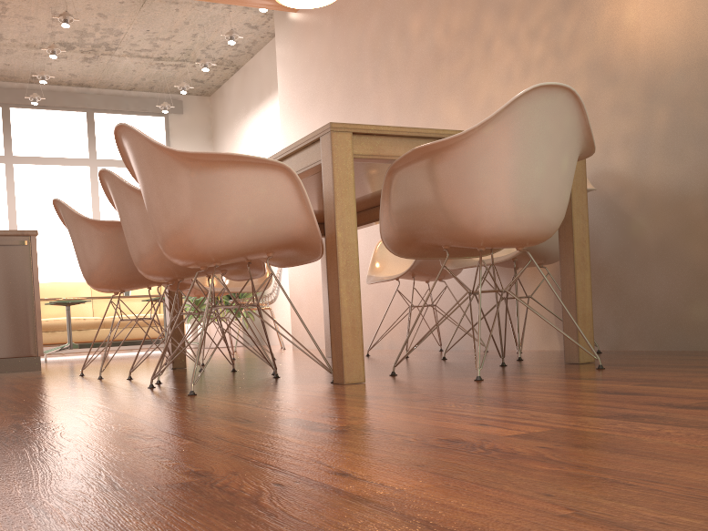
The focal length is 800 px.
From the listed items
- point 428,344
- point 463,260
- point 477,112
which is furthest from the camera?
point 428,344

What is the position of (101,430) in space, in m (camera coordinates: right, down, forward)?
(-0.51, 0.33, 1.56)

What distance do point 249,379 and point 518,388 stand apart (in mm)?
1249

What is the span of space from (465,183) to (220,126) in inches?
344

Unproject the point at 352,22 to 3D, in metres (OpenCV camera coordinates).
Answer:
(-0.02, -1.75, 6.03)

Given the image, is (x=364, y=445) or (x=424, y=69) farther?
(x=424, y=69)

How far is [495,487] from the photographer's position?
0.86 m

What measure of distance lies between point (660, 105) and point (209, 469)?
10.2ft

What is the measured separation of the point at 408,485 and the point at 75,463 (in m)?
0.55

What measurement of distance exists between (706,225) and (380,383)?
1.72 metres

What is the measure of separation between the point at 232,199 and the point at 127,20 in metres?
6.58

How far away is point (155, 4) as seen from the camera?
26.2ft

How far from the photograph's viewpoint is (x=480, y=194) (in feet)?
8.17

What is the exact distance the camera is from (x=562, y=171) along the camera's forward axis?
2.58 m

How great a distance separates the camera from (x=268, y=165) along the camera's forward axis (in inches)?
98.3

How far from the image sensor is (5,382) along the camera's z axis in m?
3.74

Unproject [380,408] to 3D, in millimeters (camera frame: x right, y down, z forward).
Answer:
(57, 310, 1729)

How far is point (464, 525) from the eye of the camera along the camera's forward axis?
2.31ft

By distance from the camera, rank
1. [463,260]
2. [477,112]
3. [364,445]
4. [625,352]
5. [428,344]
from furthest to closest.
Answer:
[428,344] → [477,112] → [463,260] → [625,352] → [364,445]

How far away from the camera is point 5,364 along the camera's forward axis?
490cm

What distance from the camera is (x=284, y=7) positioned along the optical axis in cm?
677

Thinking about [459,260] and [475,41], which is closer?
[459,260]

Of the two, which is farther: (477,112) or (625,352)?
(477,112)
